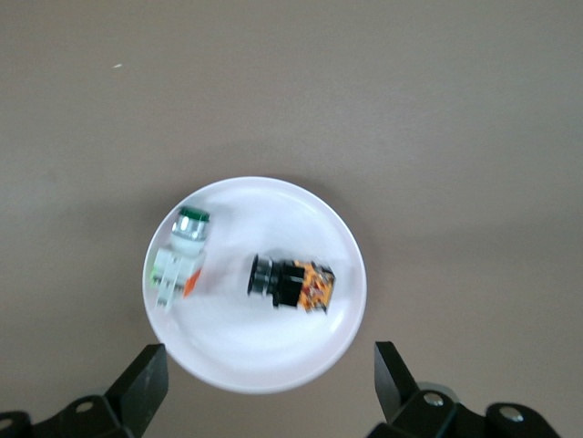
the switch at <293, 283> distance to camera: 27.8 cm
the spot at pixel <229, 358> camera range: 31.7 cm
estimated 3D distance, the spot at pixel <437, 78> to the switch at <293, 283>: 20.3 cm
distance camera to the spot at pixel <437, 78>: 28.6 cm
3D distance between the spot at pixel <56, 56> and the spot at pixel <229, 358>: 29.3 cm
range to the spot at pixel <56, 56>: 28.5 cm
